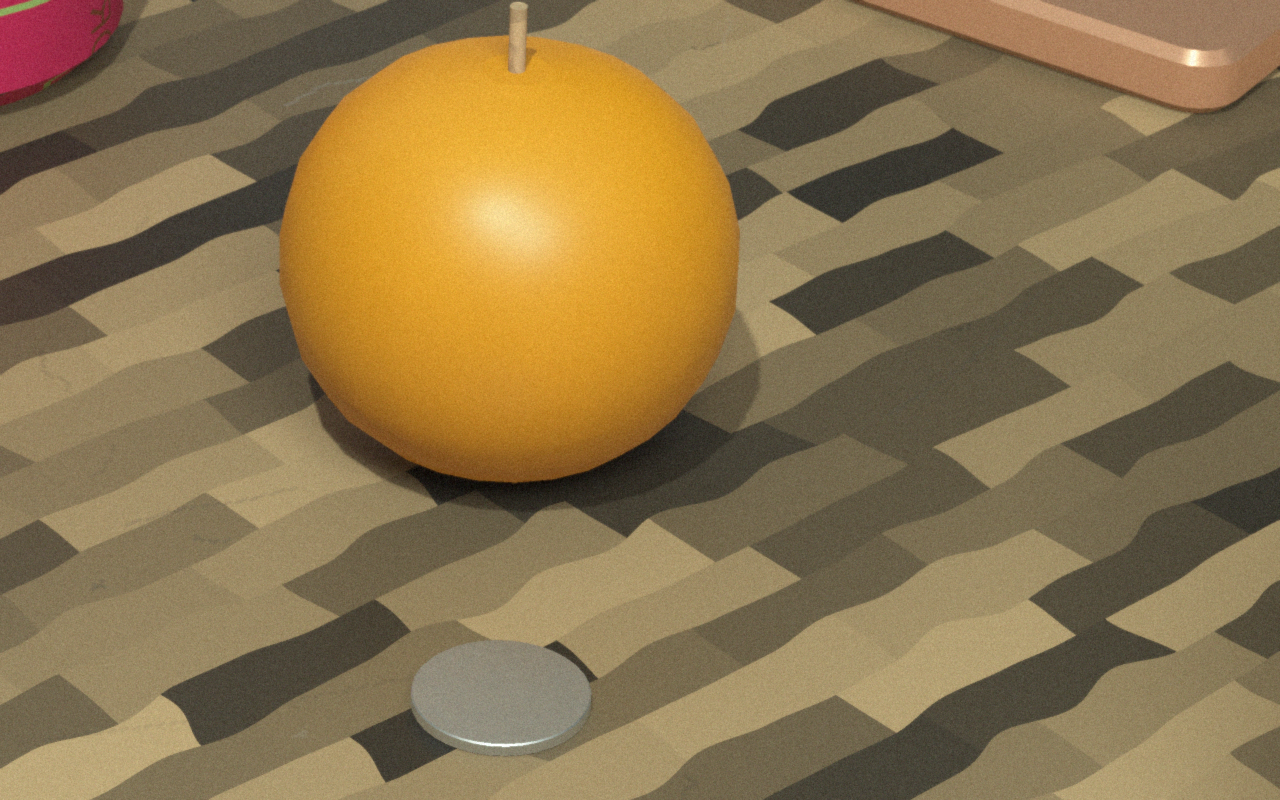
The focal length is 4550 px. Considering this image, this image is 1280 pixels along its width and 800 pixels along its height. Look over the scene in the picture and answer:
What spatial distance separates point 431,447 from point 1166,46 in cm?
18.5

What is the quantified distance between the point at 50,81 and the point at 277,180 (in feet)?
0.15

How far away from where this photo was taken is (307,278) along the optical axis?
2.128 ft

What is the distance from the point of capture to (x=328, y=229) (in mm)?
644

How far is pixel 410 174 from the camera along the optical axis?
638 mm

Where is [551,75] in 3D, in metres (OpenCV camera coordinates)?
(-0.013, -0.046, 0.649)

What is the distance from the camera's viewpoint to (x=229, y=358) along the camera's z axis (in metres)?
0.70

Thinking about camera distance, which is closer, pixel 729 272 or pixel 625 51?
pixel 729 272

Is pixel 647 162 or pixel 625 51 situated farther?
pixel 625 51

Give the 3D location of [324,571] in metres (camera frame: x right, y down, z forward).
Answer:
(-0.045, 0.025, 0.650)

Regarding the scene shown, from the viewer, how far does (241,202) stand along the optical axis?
29.09 inches

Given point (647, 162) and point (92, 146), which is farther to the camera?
point (92, 146)

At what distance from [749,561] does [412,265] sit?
67 mm

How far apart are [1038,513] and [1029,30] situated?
14.2 centimetres

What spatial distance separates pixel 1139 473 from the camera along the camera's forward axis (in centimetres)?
68.2

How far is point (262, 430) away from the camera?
0.68 meters

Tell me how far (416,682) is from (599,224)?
69mm

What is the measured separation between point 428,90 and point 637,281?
0.136 feet

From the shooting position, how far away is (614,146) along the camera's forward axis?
64.2 centimetres

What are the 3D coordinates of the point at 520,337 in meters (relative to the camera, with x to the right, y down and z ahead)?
(-0.017, -0.009, 0.635)

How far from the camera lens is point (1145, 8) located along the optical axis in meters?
0.79
